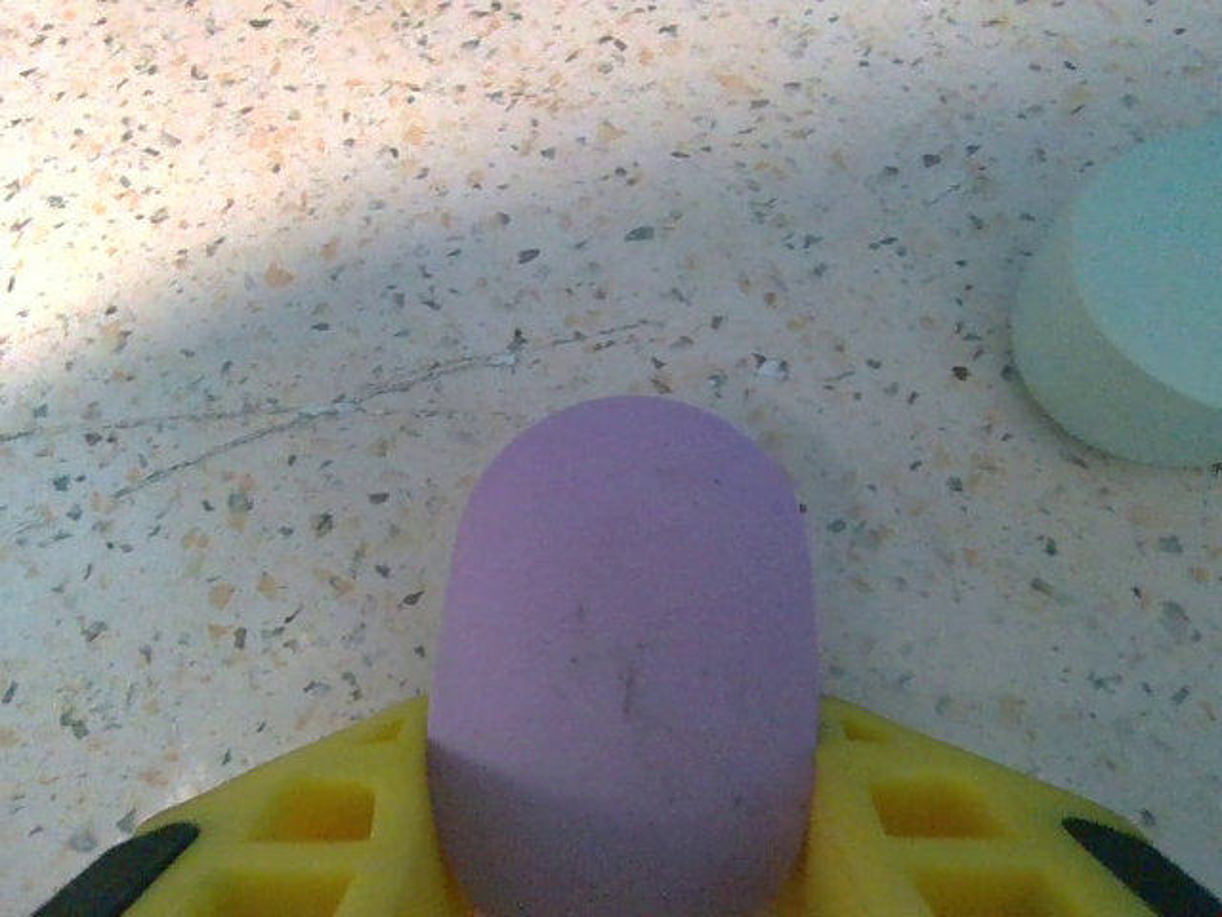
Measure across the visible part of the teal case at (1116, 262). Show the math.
Real span ≈ 3.8 cm
Endpoints: (1116, 159), (1116, 455)
Apparent span = 455 − 159 = 296 px
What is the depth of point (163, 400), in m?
0.121
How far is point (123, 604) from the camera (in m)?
0.111
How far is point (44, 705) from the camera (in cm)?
10.7
